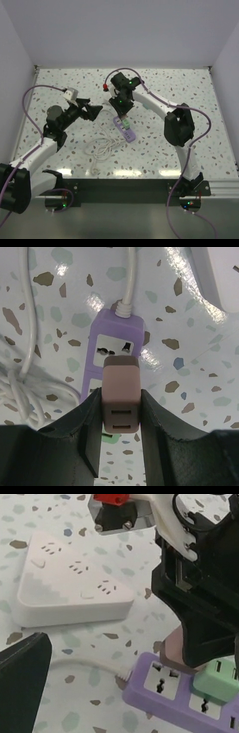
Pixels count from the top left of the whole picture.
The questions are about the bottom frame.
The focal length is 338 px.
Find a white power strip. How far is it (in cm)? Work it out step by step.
Location: (72, 578)
Edges: (20, 575), (130, 607)
Size in the image = √((130 - 20)² + (607 - 575)²) = 115 px
Physical size ≈ 12.5 cm
Distance from the camera = focal length · physical size / size in the image = 338 · 12.5 / 115 = 36.7 cm
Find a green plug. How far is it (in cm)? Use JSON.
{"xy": [219, 679], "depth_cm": 31.4}
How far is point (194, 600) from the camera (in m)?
0.225
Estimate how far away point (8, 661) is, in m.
0.107
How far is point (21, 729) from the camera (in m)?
0.116
